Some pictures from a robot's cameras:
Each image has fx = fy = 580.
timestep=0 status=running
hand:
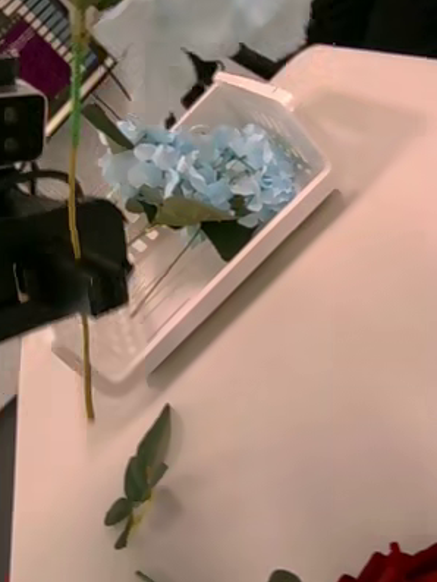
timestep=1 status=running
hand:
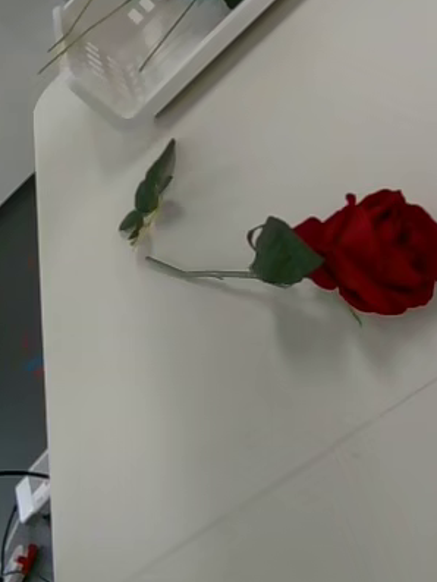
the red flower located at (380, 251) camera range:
13 inches
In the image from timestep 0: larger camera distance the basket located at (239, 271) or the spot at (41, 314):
The basket located at (239, 271)
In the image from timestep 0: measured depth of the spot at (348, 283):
21 inches
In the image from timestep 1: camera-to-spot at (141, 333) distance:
21 inches
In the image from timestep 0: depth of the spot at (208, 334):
25 inches
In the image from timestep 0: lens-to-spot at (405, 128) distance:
24 inches
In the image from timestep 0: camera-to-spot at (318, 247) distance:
23 inches
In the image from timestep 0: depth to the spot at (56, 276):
12 inches
